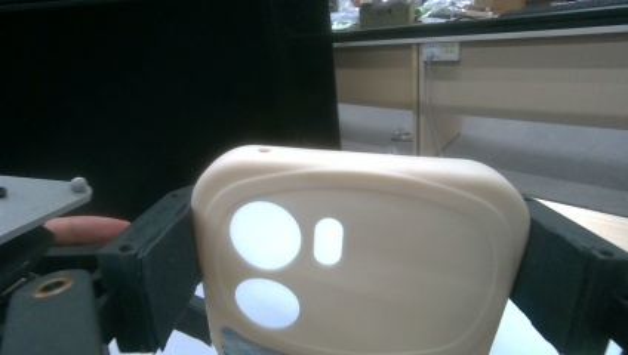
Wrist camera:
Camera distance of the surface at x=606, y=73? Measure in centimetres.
Approximately 117.6 cm.
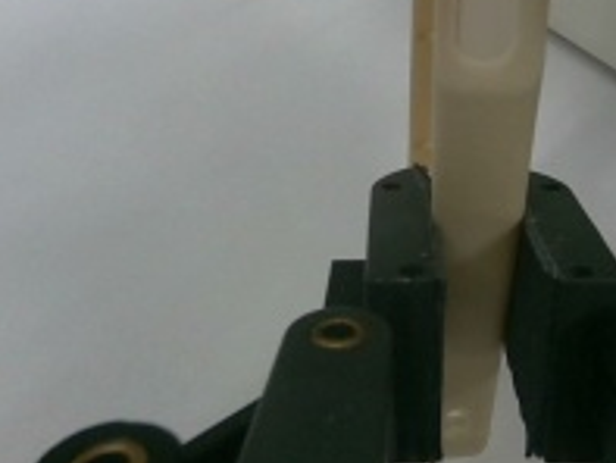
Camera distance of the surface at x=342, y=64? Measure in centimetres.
Approximately 25.7 cm.
